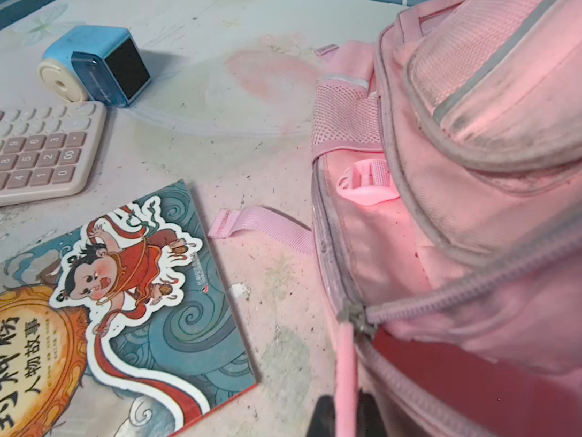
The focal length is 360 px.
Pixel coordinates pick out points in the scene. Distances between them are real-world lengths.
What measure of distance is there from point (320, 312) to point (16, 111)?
14.70 inches

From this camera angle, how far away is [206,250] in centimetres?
28.5

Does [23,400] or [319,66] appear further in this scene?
[319,66]

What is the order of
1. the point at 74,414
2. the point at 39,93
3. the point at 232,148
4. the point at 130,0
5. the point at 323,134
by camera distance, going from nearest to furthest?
1. the point at 323,134
2. the point at 74,414
3. the point at 232,148
4. the point at 39,93
5. the point at 130,0

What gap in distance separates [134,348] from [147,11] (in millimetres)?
492

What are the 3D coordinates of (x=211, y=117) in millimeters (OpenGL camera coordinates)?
(-80, 99, -387)

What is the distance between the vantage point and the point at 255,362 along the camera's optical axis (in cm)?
23.4

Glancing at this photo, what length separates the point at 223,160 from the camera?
34.7cm

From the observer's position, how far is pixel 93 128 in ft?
1.267

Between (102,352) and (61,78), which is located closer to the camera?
(102,352)

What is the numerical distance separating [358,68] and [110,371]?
0.240 meters

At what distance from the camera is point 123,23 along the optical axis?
1.801 ft

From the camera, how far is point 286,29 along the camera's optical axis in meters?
0.468

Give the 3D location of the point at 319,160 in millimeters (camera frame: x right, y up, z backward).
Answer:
(18, 32, -209)

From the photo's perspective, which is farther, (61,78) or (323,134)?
(61,78)

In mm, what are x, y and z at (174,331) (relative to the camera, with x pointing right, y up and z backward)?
(-75, -69, -255)

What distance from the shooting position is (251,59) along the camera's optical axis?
0.440 metres

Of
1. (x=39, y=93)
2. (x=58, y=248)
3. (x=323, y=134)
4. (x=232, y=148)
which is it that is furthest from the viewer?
(x=39, y=93)

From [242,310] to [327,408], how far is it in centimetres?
17.4

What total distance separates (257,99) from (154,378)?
0.864 ft

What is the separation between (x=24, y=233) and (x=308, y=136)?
256 millimetres

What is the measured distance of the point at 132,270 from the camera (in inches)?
11.32

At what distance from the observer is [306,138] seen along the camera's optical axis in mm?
343
